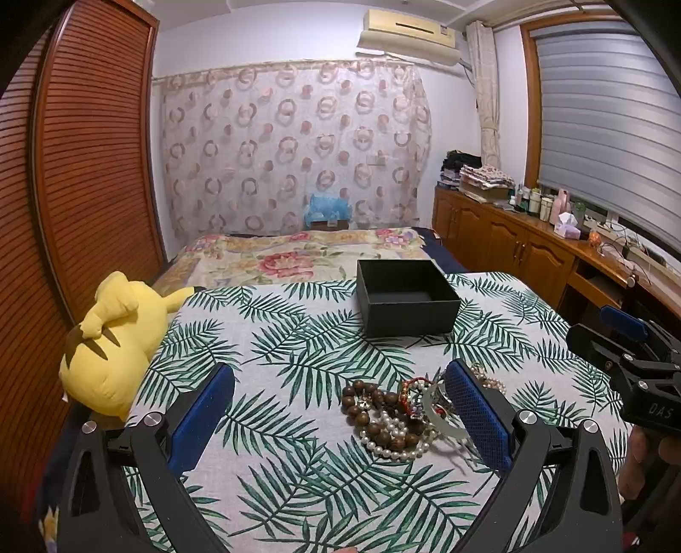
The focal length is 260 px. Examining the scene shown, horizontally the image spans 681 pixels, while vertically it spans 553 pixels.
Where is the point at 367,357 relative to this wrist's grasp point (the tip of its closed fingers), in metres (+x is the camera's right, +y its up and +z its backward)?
(0.034, -0.049, -0.185)

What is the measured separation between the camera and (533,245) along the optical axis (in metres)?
1.174

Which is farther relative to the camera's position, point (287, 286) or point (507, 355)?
point (287, 286)

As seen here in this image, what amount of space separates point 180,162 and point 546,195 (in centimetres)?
286.8

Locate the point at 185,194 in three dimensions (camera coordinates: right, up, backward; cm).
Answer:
(-132.1, 81.2, -185.0)

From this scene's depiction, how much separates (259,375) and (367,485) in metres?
0.171

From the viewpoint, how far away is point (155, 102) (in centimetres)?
136.6

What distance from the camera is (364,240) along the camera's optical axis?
1473mm

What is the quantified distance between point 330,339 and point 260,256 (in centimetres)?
105.5

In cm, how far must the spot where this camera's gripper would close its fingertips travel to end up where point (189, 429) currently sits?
8.2

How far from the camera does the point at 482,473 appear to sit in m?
0.172

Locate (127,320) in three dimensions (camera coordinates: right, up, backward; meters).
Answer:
(-0.533, -0.076, -0.494)

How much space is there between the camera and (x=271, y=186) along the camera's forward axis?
197.9cm

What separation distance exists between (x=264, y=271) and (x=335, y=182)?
125.9 centimetres

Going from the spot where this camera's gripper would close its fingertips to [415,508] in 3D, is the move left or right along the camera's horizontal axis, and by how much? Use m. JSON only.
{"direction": "right", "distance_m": 0.063}

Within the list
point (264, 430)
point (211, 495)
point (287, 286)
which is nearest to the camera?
point (211, 495)

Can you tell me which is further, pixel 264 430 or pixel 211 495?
pixel 264 430

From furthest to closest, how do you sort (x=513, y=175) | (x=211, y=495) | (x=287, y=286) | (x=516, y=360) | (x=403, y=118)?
1. (x=403, y=118)
2. (x=513, y=175)
3. (x=287, y=286)
4. (x=516, y=360)
5. (x=211, y=495)

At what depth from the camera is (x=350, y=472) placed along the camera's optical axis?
189 millimetres

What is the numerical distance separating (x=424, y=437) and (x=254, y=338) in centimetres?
24.6

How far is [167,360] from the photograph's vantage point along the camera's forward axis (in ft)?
0.947

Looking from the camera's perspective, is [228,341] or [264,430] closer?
[264,430]

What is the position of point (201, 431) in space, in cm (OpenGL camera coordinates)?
(-4.9, -5.0, -7.3)

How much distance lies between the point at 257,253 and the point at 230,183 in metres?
1.005

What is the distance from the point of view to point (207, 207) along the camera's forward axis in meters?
1.952

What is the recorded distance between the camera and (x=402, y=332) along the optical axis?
342 millimetres

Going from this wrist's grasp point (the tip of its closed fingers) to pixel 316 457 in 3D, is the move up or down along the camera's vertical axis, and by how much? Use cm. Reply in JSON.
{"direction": "down", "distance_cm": 11.7}
